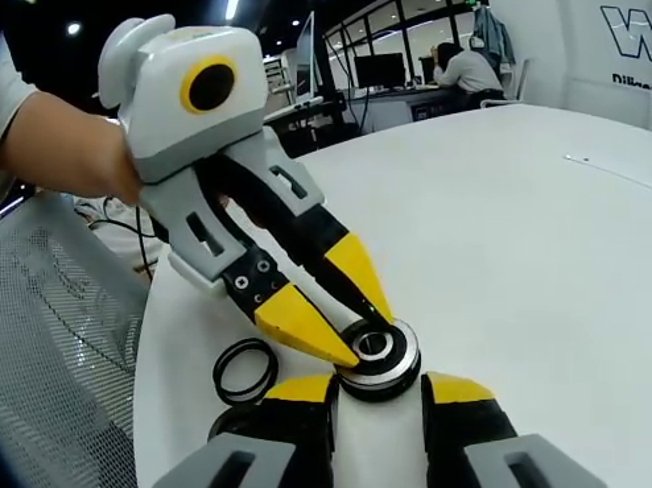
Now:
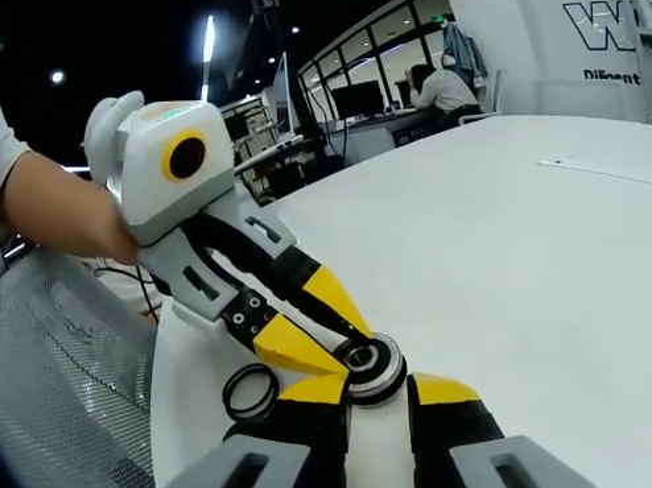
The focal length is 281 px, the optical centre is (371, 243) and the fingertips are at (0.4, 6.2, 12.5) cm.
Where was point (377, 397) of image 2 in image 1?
[387, 392]
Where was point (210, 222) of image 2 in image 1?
[228, 165]
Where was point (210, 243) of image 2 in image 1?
[225, 190]
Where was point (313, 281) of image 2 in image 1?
[337, 249]
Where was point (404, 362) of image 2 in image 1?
[419, 356]
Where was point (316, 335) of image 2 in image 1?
[326, 312]
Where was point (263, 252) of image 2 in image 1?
[285, 207]
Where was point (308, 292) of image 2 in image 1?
[330, 261]
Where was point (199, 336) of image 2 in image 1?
[195, 298]
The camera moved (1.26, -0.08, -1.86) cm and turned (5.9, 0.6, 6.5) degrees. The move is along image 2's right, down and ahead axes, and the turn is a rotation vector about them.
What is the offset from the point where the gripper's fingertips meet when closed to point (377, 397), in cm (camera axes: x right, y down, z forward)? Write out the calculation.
Same point in image 1: (387, 392)
Lens distortion: too large to triangulate
Depth ≈ 12.5 cm
Right of the camera ≈ 0.3 cm
Down from the camera ≈ 7.7 cm
Offset = (right, down, depth) - fingertips = (0.3, 7.7, 12.5) - (0.4, 6.2, 12.5) = (-0.1, 1.5, 0.0) cm
Between the fingers? maybe
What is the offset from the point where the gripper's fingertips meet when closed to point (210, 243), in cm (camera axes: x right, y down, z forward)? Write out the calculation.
Same point in image 1: (225, 190)
Lens distortion: too large to triangulate
Depth ≈ 14.8 cm
Right of the camera ≈ -9.6 cm
Down from the camera ≈ 0.0 cm
Offset = (right, down, depth) - fingertips = (-9.6, 0.0, 14.8) - (0.4, 6.2, 12.5) = (-10.0, -6.2, 2.3) cm
Between the fingers? no
